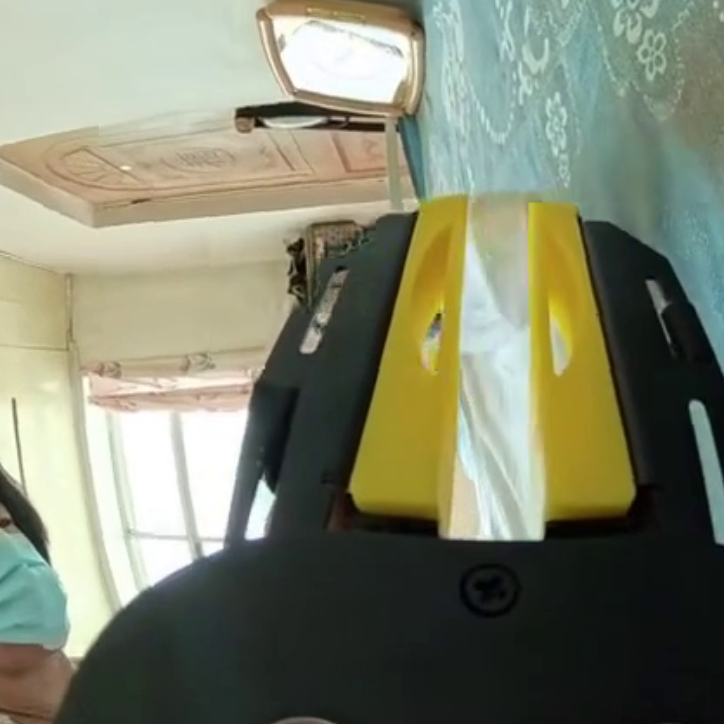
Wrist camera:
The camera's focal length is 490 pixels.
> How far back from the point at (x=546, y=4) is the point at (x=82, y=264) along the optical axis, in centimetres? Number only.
292.2
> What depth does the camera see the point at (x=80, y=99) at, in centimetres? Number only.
115.5
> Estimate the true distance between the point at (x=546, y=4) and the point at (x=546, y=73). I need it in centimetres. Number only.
4.0
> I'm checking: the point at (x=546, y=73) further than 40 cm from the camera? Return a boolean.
false
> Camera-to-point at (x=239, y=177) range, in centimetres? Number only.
206.7
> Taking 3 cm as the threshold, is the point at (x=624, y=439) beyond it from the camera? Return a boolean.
true
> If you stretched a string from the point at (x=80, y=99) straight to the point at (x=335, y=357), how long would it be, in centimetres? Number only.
150.3
